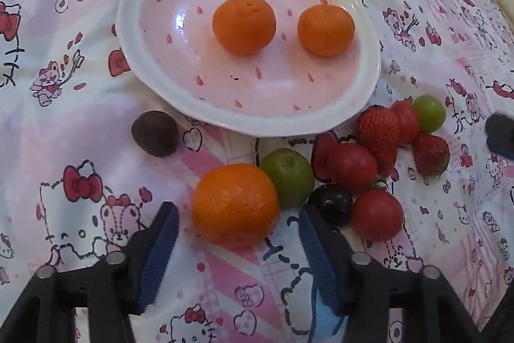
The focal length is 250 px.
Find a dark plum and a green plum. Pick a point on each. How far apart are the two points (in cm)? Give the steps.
Dark plum: at (154, 139), depth ≈ 12.6 cm
Green plum: at (288, 176), depth ≈ 13.3 cm
Gap across the image ≈ 7.2 cm
Depth gap = 13.3 - 12.6 = 0.7 cm
Total distance = √(gap across the image² + depth gap²) = √(7.2² + 0.7²) = 7.2 cm
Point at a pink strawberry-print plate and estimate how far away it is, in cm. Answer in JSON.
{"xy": [154, 15], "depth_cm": 16.4}
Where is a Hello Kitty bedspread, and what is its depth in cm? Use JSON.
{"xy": [30, 85], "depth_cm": 13.4}
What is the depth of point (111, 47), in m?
0.152
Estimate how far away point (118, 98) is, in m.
0.136
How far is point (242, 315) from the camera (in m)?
0.103
